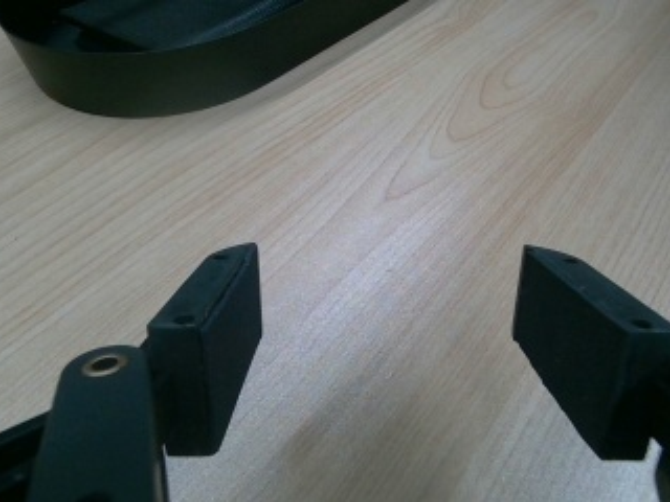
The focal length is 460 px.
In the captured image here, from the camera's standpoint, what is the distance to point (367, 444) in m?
0.118

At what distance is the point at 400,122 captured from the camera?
20.3cm

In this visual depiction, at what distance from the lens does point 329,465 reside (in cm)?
11.6

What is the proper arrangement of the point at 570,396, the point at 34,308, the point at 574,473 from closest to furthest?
the point at 570,396 < the point at 574,473 < the point at 34,308

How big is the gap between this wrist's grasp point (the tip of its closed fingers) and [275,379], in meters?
0.045

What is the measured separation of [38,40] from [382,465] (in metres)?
0.274

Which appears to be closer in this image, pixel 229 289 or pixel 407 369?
pixel 229 289

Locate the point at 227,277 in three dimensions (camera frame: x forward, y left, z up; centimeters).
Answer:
(8.4, 2.0, -0.5)

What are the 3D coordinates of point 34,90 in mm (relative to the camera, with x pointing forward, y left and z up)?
(227, 149, 79)

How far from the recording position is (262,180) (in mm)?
182

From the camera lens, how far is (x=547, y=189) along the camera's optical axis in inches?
6.87

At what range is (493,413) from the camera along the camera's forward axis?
12.2cm

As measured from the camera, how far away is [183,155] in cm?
19.3

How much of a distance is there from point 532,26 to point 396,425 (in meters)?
0.240

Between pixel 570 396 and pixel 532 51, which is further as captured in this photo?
pixel 532 51

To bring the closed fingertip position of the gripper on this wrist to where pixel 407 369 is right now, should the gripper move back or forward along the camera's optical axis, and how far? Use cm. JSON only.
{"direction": "forward", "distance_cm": 1.8}

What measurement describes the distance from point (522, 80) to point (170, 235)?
179mm

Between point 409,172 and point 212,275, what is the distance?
0.116 meters

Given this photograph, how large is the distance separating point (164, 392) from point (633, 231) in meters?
0.164

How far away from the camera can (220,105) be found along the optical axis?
21.5cm

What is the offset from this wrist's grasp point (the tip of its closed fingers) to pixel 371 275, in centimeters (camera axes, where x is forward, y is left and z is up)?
(3.9, 0.0, 0.0)

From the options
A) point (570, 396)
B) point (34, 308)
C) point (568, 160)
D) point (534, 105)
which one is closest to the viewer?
point (570, 396)

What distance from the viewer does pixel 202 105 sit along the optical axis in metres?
0.212

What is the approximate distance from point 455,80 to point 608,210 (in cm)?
9.9

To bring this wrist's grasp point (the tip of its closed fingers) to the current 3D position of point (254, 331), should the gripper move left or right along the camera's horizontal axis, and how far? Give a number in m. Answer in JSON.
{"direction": "left", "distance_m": 0.030}

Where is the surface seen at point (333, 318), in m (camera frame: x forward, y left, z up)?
(0.142, 0.000, -0.021)

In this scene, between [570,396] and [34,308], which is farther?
[34,308]
